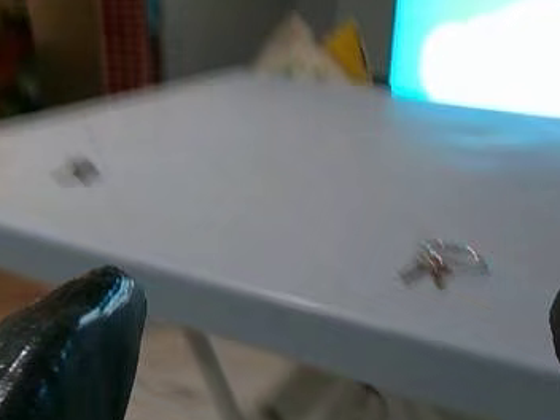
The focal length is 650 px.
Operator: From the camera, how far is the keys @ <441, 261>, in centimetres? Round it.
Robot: 43
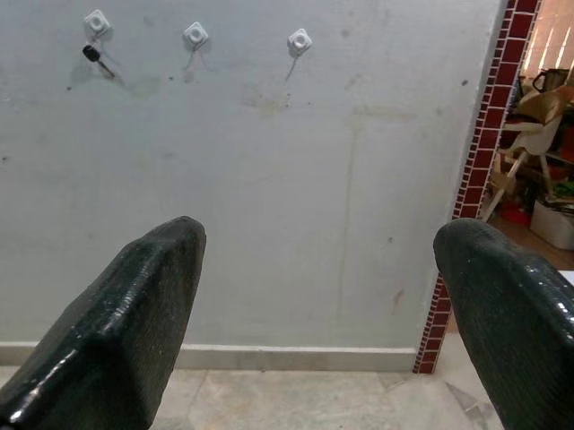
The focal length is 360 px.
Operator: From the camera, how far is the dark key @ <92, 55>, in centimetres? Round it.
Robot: 80
